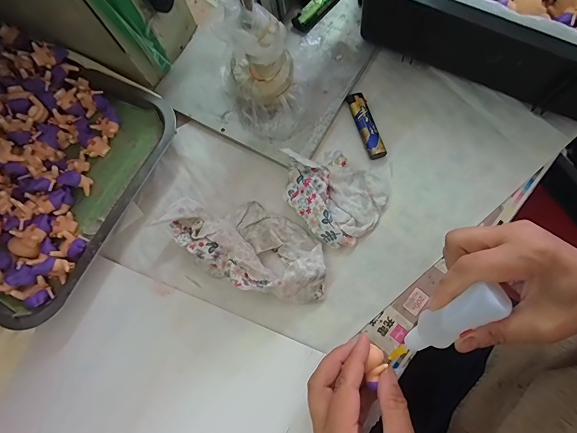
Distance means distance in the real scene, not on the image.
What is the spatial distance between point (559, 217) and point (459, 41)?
384 mm

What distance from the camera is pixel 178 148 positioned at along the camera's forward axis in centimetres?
40.3

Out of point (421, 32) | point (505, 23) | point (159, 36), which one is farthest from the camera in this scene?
point (159, 36)

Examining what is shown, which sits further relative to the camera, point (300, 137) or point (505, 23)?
point (300, 137)

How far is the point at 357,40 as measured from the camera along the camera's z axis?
1.311 feet

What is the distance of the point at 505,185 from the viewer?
1.141 ft

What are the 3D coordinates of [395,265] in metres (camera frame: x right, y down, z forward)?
(0.108, 0.049, 0.338)

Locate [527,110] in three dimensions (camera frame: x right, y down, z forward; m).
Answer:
(0.260, -0.115, 0.356)

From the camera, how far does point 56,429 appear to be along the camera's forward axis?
0.33 meters

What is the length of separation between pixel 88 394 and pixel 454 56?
49.1 cm

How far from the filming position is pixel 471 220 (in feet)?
1.11

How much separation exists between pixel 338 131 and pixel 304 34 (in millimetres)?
132

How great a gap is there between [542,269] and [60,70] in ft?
1.62

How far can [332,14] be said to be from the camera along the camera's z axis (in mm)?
417

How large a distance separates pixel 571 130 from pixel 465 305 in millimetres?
267

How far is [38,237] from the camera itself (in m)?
0.34

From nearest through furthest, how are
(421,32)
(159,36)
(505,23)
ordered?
(505,23), (421,32), (159,36)

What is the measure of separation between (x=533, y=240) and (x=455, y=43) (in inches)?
8.55

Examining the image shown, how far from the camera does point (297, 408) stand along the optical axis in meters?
0.31

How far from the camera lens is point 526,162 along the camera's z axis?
13.81 inches

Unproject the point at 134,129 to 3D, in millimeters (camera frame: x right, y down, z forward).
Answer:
(-171, -97, 399)

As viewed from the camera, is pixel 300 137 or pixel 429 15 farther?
pixel 300 137

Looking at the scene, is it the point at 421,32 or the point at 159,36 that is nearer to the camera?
the point at 421,32
